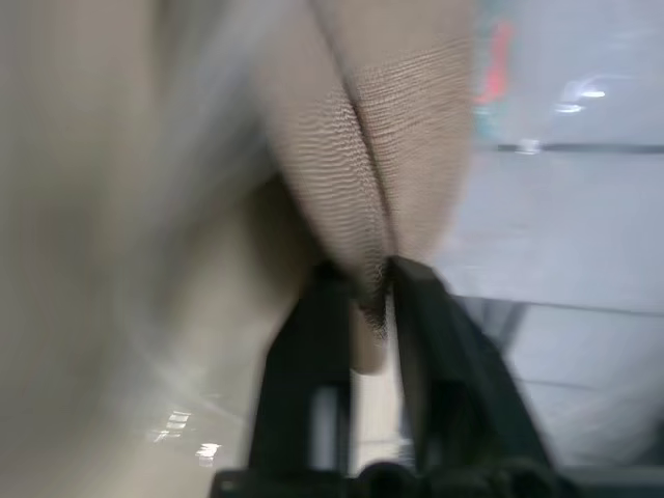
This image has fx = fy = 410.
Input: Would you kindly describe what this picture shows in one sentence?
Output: A blurry close-up shows black gripper jaws at a piece of tan, ribbed fabric, with a shiny beige surface on the left and pale, glossy shapes on the right.
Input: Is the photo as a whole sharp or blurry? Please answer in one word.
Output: Blurry
Input: what depth is the surface at [62, 178] at
In centimeters, please.
Output: Around 8.8 cm
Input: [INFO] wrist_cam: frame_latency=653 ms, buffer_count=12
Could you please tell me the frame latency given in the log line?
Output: The frame latency is 653 ms.
Input: I need to know which is nearer the camera, the spot at pixel [384, 136] or the surface at [145, 249].
Output: The spot at pixel [384, 136]
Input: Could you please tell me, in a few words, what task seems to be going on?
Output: Gripping a piece of fabric
